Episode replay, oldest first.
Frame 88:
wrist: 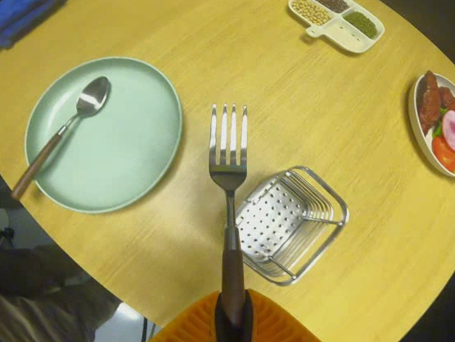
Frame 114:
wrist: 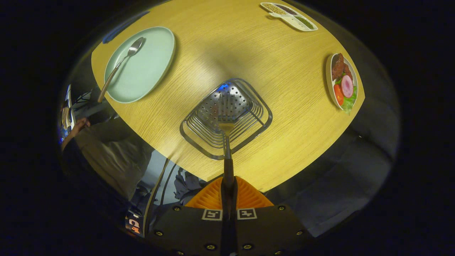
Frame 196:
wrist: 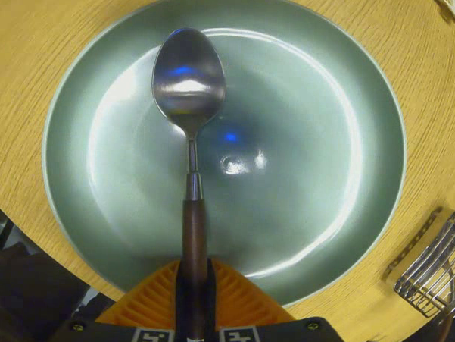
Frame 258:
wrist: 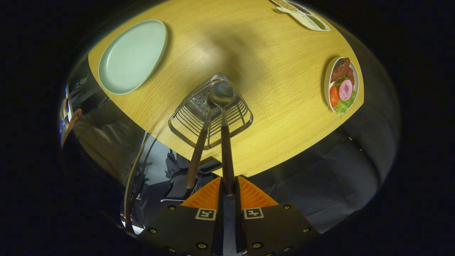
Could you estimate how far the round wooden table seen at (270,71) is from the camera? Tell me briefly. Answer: The camera is 18.6 centimeters from the round wooden table seen at (270,71).
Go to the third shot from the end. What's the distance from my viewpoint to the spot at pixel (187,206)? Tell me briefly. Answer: I'd estimate 7.3 centimeters.
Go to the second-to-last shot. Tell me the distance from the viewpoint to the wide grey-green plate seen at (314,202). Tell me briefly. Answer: The wide grey-green plate seen at (314,202) sits about 14.9 centimeters away.
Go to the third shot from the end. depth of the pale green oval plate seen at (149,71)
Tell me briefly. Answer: 15.4 centimeters.
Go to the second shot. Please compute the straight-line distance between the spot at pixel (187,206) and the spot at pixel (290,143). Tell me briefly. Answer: Close to 28.0 centimeters.
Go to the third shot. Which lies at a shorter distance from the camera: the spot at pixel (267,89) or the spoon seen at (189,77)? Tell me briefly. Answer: Pretty sure it's the spoon seen at (189,77).
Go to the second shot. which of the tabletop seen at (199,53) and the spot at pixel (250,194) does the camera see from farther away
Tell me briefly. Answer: The tabletop seen at (199,53) is more distant.
